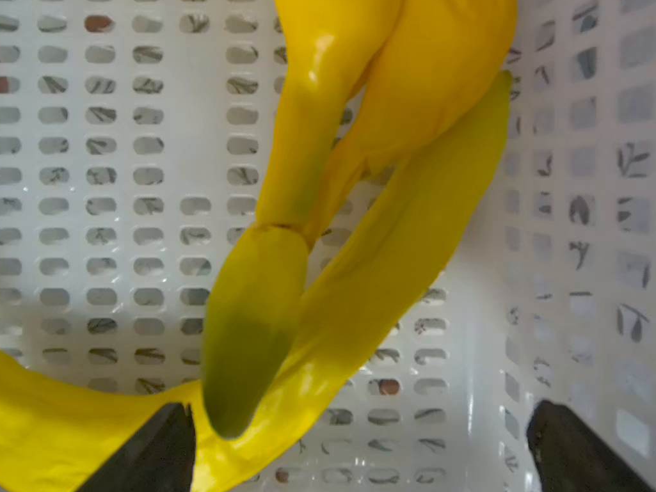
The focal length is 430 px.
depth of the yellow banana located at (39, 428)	125 mm
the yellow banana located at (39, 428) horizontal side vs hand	left
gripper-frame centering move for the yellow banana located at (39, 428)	left: 96 mm, down: 27 mm
